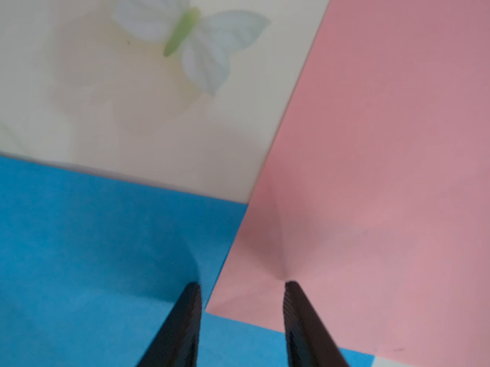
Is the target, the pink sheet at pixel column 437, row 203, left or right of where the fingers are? right
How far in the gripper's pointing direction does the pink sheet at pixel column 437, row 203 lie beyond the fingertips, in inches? about 1.1 in
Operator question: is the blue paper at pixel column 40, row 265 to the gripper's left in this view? yes
